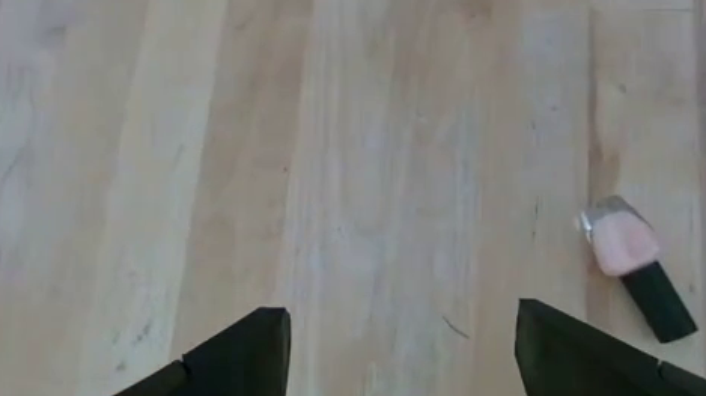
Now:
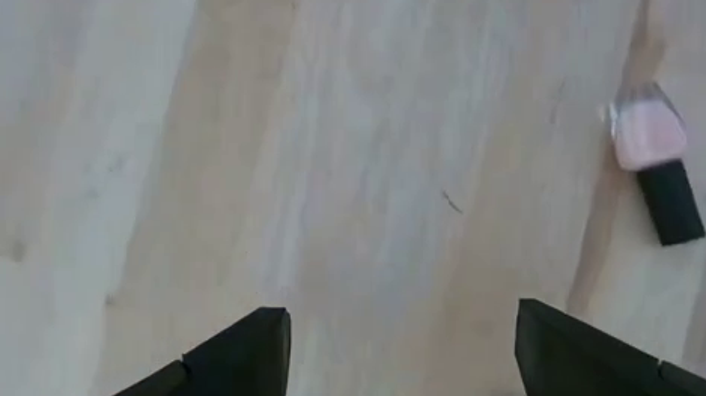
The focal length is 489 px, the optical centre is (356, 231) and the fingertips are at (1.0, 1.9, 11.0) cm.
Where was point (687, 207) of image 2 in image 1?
[674, 304]
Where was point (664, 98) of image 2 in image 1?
[629, 208]
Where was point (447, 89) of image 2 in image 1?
[433, 222]
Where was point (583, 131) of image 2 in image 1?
[562, 243]
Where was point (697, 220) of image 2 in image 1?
[687, 316]
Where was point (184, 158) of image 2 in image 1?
[204, 319]
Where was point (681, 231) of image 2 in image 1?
[674, 328]
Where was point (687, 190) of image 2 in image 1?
[670, 289]
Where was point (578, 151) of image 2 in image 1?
[562, 261]
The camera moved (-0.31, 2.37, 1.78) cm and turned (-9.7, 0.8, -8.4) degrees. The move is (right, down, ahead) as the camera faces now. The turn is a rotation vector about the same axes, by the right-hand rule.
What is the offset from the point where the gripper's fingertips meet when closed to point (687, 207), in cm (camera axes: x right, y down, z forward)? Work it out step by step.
Same point in image 1: (674, 304)
Lens distortion: small
With the camera's turn undone = (674, 304) rotated by (9.7, -0.8, 8.4) degrees = (651, 265)
Parallax in y = 265 - 207 = 58 px
Pixels from centre = 265 - 231 = 34 px
Depth = (focal length * move down - pixels from centre * move ahead) / parallax = (489 * 2.37 - 34 * 1.78) / 58 = (1158.93 - 60.52) / 58 = 1098.41 / 58 = 18.9 cm
Right of the camera = (x - centre x) * depth / focal length = (687 - 356) * 18.9 / 489 = 12.8 cm
Down from the camera = (y - centre y) * depth / focal length = (207 - 231) * 18.9 / 489 = -0.9 cm
Offset = (right, down, depth) - fingertips = (12.8, -0.9, 18.9) - (1.0, 1.9, 11.0) = (11.8, -2.8, 7.9) cm
Between the fingers? no
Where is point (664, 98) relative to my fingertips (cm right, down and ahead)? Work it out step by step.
Same point in image 1: (629, 208)
Lens distortion: small
With the camera's turn undone = (629, 208) rotated by (9.7, -0.8, 8.4) degrees = (631, 165)
Parallax in y = 165 - 98 = 67 px
Pixels from centre = 165 - 231 = -66 px
Depth = (focal length * move down - pixels from centre * move ahead) / parallax = (489 * 2.37 - (-66) * 1.78) / 67 = (1158.93 - (-117.48)) / 67 = 1276.41 / 67 = 19.1 cm
Right of the camera ~ 12.2 cm
Down from the camera ~ -5.2 cm
Offset = (right, down, depth) - fingertips = (12.2, -5.2, 19.1) - (1.0, 1.9, 11.0) = (11.2, -7.1, 8.1) cm
Between the fingers? no
